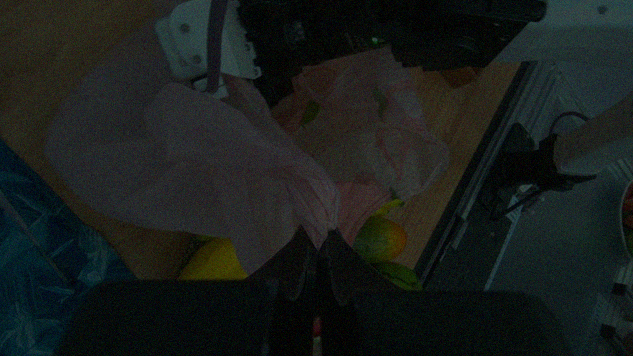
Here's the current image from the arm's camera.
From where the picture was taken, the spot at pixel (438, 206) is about 553 mm away.
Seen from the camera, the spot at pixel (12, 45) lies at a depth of 325 mm.
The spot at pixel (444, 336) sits 30 mm from the camera.
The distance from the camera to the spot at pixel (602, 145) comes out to 391 mm.
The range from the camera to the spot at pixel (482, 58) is 228 mm.
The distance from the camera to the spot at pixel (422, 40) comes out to 211 mm.
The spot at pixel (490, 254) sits 592 mm from the camera.
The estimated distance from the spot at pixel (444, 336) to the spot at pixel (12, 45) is 453 mm.
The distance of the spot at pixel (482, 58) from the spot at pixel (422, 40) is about 51 mm.
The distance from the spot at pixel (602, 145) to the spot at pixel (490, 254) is 271 mm.
